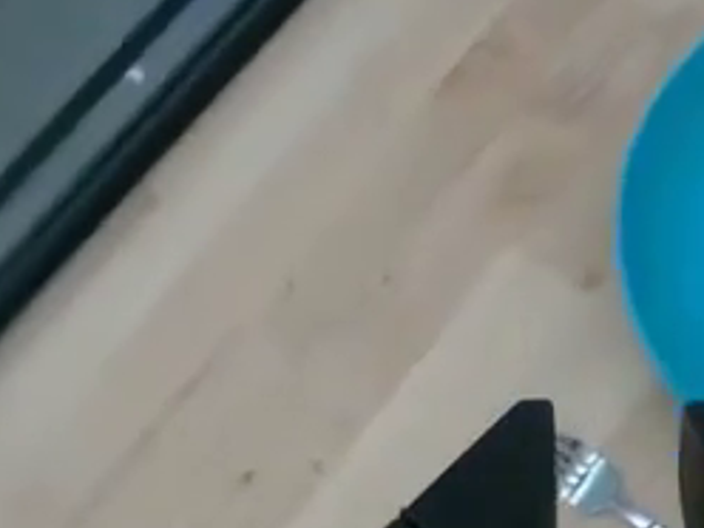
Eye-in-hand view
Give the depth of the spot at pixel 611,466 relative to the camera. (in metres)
0.365
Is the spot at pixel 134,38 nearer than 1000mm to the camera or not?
No
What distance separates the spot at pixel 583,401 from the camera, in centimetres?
38.3
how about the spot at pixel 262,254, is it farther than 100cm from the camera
No
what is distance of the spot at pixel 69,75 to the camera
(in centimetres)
198.7
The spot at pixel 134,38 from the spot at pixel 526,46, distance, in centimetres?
159.5
